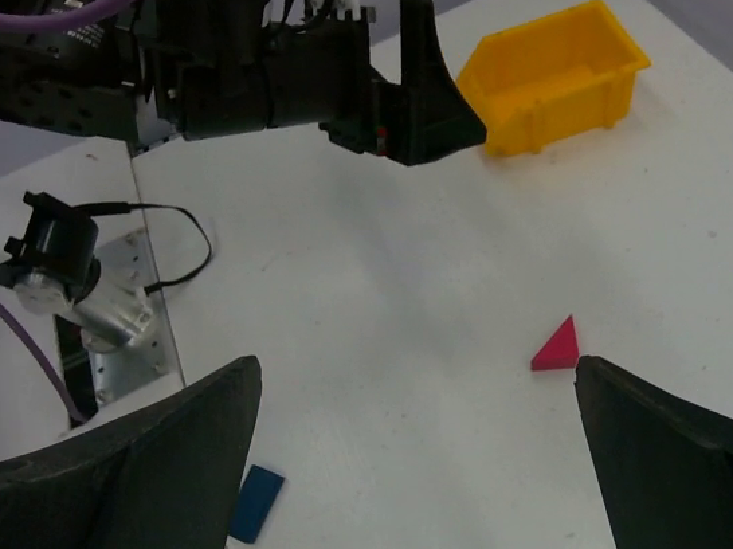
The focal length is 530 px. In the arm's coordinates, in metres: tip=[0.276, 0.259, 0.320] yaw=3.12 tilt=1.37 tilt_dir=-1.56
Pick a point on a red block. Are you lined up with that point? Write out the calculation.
Red block: pixel (559, 356)
Going straight down, the gripper lands at: (480, 500)
Gap right in the image ≈ 0.074 m
Gap up in the image ≈ 0.112 m
Image right, in the arm's axes = (cos(yaw), sin(yaw)) = (cos(3.12), sin(3.12)) = (-1.000, 0.022)
Image up, in the arm's axes = (-sin(yaw), cos(yaw)) = (-0.022, -1.000)
Move = gap right · image right + gap up · image up = 0.074 · (-1.000, 0.022) + 0.112 · (-0.022, -1.000) = (-0.076, -0.110) m
Goal = tip + move = (0.276, 0.259) + (-0.076, -0.110) = (0.200, 0.149) m
Distance to move = √((-0.076)² + (-0.110)²) = 0.134 m
Lined up (within 0.02 m)? 0.134 ≥ 0.02, so no
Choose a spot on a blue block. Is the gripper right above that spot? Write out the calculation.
Blue block: pixel (261, 487)
Going straight down, the gripper lands at: (480, 500)
Gap right in the image ≈ -0.191 m
Gap up in the image ≈ 0.012 m
Image right, in the arm's axes = (cos(yaw), sin(yaw)) = (cos(3.12), sin(3.12)) = (-1.000, 0.022)
Image up, in the arm's axes = (-sin(yaw), cos(yaw)) = (-0.022, -1.000)
Move = gap right · image right + gap up · image up = -0.191 · (-1.000, 0.022) + 0.012 · (-0.022, -1.000) = (0.191, -0.016) m
Goal = tip + move = (0.276, 0.259) + (0.191, -0.016) = (0.467, 0.243) m
Distance to move = √(0.191² + (-0.016)²) = 0.192 m
Lined up (within 0.02 m)? 0.192 ≥ 0.02, so no
